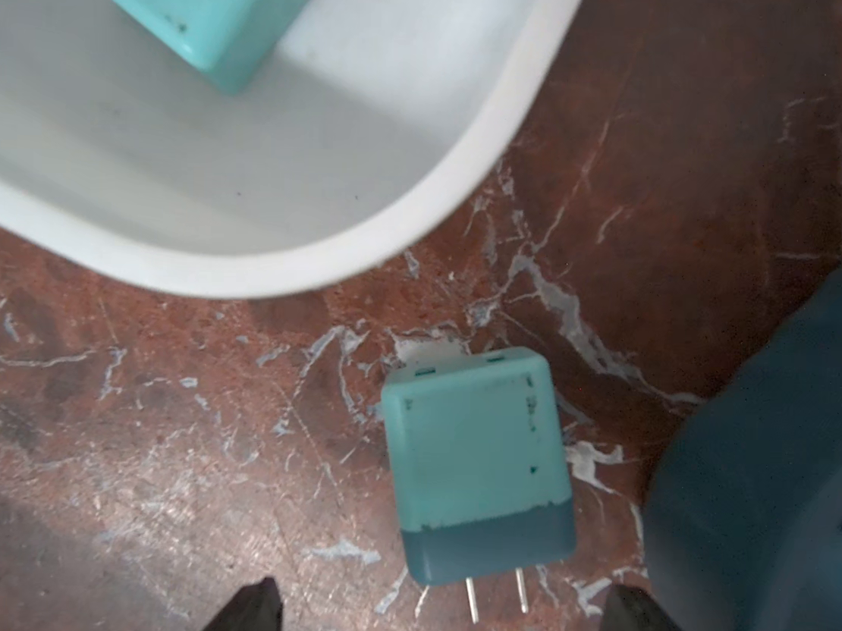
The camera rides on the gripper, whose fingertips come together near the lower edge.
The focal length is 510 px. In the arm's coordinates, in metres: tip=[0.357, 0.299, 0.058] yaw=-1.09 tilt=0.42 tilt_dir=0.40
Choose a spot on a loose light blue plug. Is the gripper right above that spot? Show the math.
Loose light blue plug: at (479, 472)
Where the gripper would land: (437, 547)
Offset right in the image ~ 0.010 m
Offset up in the image ~ 0.016 m
Image right, in the arm's axes = (cos(yaw), sin(yaw)) = (cos(-1.09), sin(-1.09)) = (0.462, -0.887)
Image up, in the arm's axes = (-sin(yaw), cos(yaw)) = (0.887, 0.462)
Move = offset right * image right + offset up * image up = 0.010 * (0.462, -0.887) + 0.016 * (0.887, 0.462) = (0.019, -0.001) m
Target = tip + move = (0.357, 0.299) + (0.019, -0.001) = (0.376, 0.298) m
Length of the move = sqrt(0.019**2 + (-0.001)**2) = 0.019 m
Lined up (within 0.02 m)? 0.019 < 0.02, so yes
